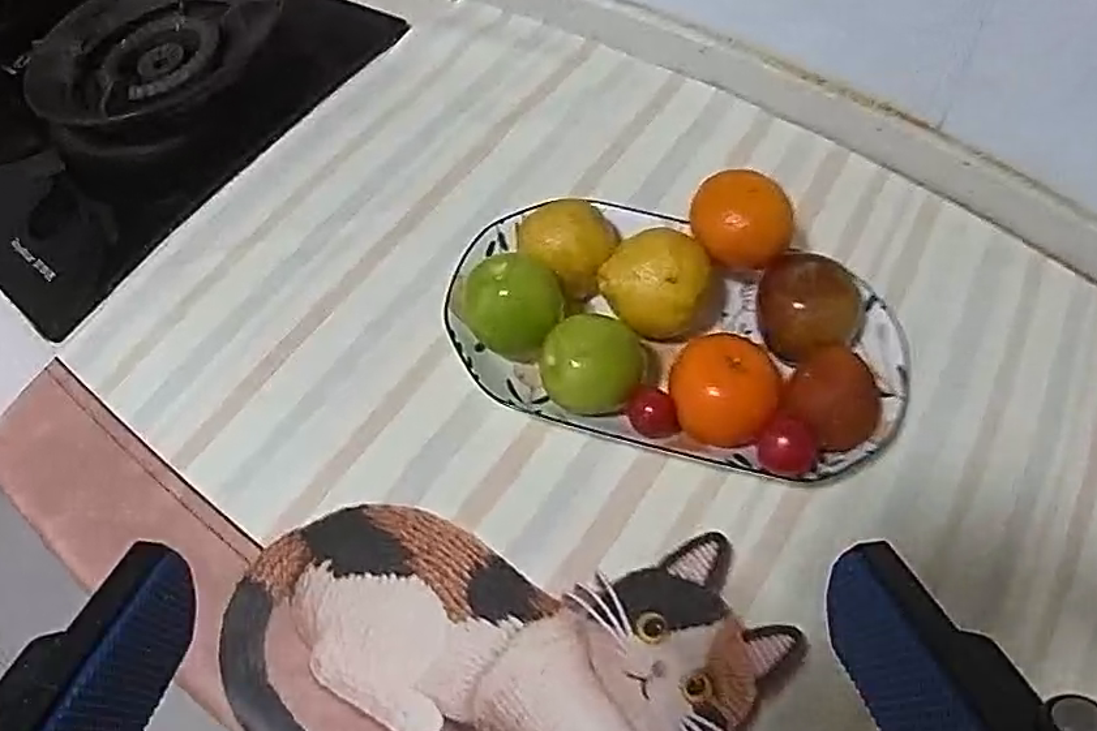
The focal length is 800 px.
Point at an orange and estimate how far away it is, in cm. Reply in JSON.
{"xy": [721, 381], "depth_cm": 40.3}
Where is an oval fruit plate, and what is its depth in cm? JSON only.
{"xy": [511, 381], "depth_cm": 45.5}
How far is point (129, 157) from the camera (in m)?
0.59
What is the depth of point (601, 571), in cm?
40.5
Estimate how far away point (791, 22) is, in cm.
53.3
